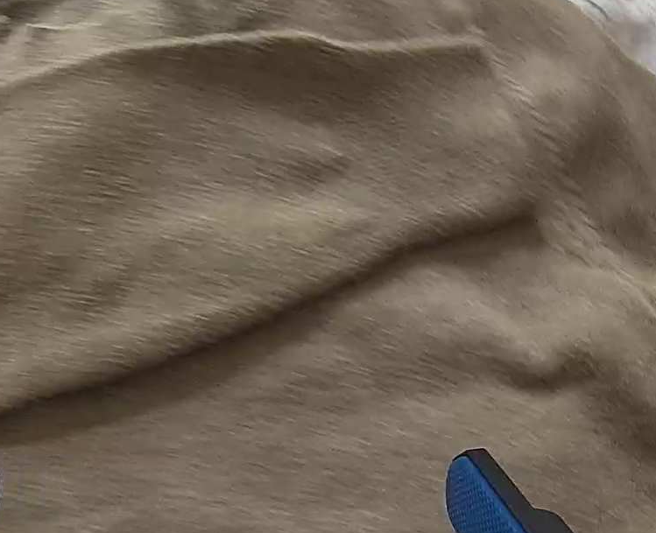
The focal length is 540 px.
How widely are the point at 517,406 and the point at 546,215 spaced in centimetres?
8.4

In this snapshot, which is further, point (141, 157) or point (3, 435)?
point (141, 157)

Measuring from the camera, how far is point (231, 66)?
216mm

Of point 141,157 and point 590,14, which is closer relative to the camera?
point 141,157

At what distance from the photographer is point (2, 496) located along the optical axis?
157 mm

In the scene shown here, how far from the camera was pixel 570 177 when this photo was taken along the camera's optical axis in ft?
0.780

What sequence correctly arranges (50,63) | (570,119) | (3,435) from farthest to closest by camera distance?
(570,119) → (50,63) → (3,435)

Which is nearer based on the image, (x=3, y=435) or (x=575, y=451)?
(x=3, y=435)

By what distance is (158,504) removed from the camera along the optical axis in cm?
17.0

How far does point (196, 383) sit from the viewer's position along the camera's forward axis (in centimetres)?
18.6

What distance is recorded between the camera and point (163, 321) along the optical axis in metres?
0.188

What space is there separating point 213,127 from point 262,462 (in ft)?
0.429

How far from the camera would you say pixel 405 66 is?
23.2 centimetres

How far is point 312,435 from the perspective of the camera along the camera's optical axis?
187mm

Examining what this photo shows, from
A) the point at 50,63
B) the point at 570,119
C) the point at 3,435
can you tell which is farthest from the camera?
the point at 570,119

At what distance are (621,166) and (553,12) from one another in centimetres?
8.8

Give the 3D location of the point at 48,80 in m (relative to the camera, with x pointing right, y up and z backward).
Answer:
(-0.114, 0.081, -0.197)

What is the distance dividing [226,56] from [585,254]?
17.7 cm

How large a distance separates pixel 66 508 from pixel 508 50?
280mm

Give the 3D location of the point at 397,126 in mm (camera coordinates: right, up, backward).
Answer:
(31, 59, -224)

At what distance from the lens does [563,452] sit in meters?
0.200

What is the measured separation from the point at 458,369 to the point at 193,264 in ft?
0.356

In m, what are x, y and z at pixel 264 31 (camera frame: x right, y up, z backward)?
(-0.024, 0.105, -0.224)
